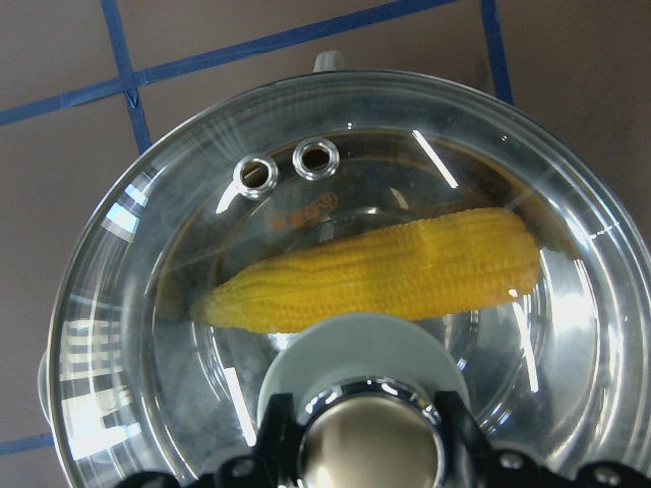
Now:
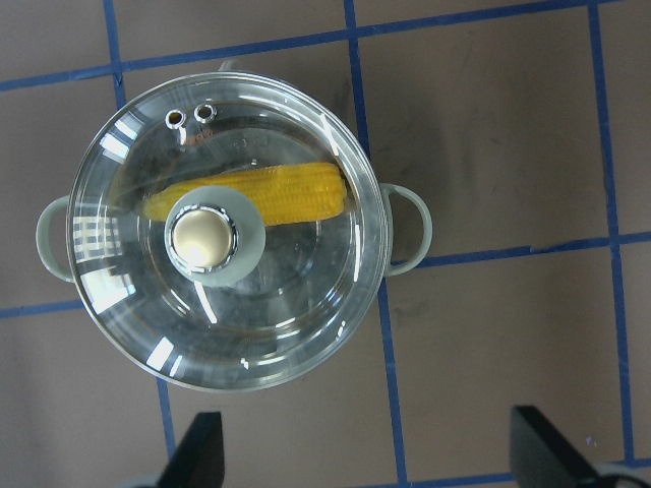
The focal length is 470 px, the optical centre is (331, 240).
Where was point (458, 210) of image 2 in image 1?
out of view
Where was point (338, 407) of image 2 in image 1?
out of view
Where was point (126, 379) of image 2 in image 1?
out of view
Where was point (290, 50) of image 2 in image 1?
[389, 23]
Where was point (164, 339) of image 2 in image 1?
out of view
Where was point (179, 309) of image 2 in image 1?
hidden
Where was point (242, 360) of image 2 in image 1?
out of view
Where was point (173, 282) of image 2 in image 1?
hidden
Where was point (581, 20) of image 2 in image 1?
out of view
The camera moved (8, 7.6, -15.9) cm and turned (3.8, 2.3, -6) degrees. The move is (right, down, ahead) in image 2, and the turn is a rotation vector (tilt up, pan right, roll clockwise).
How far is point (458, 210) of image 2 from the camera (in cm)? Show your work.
Match in image 1: out of view, so can't triangulate
Estimated depth ≈ 47.6 cm
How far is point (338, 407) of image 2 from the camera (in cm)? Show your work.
Match in image 1: out of view, so can't triangulate
Estimated depth ≈ 49.7 cm
